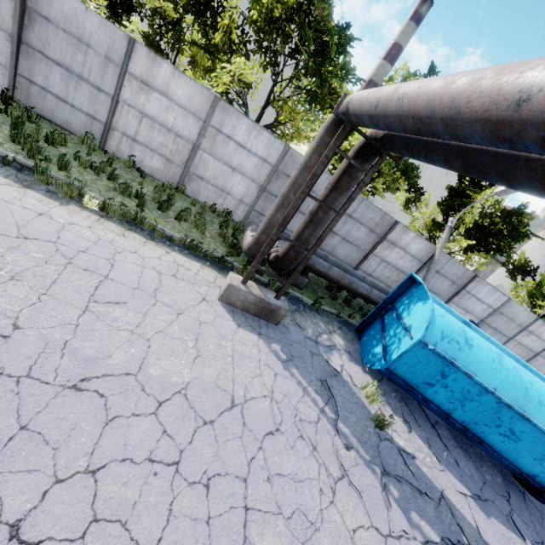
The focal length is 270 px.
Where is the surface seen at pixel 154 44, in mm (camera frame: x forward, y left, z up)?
(11273, 4879, 9424)

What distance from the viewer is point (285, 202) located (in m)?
6.43

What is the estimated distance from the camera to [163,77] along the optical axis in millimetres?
9023

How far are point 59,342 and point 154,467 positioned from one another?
2.23 metres

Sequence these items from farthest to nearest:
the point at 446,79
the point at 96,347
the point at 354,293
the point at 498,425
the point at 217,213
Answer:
the point at 217,213 → the point at 354,293 → the point at 498,425 → the point at 96,347 → the point at 446,79

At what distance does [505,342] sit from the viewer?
16578mm

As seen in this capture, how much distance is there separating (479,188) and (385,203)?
222 ft

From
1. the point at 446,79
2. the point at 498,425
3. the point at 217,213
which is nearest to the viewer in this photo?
the point at 446,79

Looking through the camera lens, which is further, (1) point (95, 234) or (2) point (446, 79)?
(1) point (95, 234)

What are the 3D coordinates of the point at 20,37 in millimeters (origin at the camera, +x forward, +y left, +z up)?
(8289, 7654, 7162)

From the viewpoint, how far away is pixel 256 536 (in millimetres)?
3457

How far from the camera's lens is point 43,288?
14.8ft

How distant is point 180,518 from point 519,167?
5.16 meters

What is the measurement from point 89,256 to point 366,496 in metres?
6.92

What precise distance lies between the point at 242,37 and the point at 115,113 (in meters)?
5.87

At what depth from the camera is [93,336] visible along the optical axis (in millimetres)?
4324

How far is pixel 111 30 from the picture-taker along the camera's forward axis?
8359 millimetres

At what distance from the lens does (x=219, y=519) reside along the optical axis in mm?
3389

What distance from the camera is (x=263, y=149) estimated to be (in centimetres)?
1032

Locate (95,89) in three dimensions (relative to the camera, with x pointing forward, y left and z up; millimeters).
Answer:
(9086, 5892, 6090)

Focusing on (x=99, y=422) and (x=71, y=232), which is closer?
(x=99, y=422)

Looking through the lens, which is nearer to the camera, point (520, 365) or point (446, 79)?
point (446, 79)

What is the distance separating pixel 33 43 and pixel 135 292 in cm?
923
